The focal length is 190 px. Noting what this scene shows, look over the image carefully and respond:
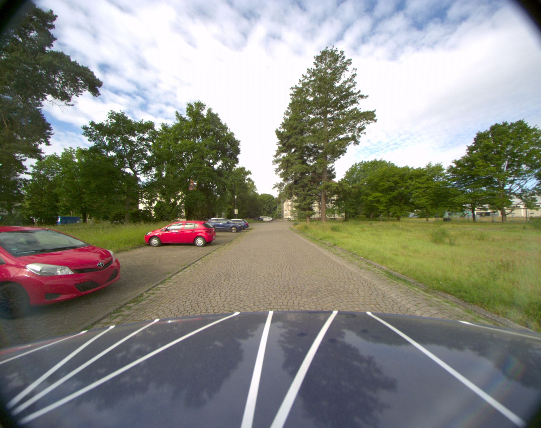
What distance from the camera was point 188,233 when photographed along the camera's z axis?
1064cm

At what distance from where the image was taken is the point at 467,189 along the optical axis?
75.0 feet

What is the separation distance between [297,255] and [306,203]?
23.9 metres

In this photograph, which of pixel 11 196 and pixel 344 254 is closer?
pixel 344 254

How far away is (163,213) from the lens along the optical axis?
5439cm

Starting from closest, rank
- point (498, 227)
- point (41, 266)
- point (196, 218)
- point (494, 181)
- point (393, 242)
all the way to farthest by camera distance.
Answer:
1. point (41, 266)
2. point (393, 242)
3. point (498, 227)
4. point (494, 181)
5. point (196, 218)

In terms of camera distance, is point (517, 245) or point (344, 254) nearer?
point (344, 254)

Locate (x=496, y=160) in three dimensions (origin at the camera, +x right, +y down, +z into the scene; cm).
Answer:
(2338, -578, 1974)

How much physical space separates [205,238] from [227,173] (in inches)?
1267

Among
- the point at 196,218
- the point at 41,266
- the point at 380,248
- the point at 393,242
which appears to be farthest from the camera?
the point at 196,218

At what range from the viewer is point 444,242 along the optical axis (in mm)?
9791

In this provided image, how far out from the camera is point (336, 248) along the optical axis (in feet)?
31.8

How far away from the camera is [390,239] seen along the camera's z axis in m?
11.9

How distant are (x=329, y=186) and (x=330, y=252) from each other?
19.7 m

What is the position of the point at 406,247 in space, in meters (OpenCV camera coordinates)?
(6.44, 1.50, 9.10)

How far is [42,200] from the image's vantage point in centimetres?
3716

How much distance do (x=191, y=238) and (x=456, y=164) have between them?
34201mm

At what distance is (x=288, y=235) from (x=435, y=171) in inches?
1151

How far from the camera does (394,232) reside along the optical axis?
15930mm

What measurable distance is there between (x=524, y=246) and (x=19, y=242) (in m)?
18.2

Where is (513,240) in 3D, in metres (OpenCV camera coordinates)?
(13.48, 1.37, 10.58)

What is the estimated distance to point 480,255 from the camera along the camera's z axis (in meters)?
7.15

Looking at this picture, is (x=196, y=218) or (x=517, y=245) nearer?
(x=517, y=245)
